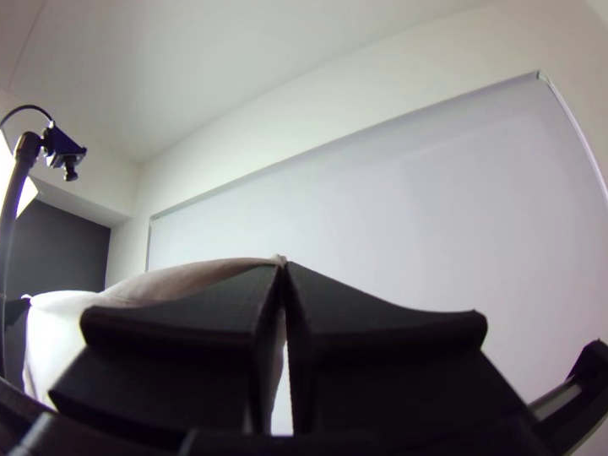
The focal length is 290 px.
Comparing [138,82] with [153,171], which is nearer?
[138,82]

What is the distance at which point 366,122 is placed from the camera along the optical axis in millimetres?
861

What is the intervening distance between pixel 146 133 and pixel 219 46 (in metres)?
0.70

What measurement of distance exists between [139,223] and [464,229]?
1526 millimetres

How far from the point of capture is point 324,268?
82.8 centimetres

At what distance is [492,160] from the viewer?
2.100ft

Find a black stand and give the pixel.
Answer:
(7, 229)

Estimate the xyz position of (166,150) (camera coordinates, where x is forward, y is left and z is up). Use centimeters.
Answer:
(147.2, 77.6, 42.6)

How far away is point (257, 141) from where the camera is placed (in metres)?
1.08

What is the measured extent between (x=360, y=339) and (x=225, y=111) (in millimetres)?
1372

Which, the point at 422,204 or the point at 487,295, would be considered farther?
the point at 422,204

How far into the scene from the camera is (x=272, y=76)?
3.516 feet

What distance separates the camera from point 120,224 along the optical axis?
1.58 metres

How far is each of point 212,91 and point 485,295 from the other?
1252mm

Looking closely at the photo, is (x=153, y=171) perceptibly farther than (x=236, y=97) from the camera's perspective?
Yes

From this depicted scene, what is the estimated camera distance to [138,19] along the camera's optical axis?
74.6 cm

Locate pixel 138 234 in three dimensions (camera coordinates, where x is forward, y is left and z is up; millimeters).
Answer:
(1413, 905, -56)

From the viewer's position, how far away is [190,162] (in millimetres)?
1295
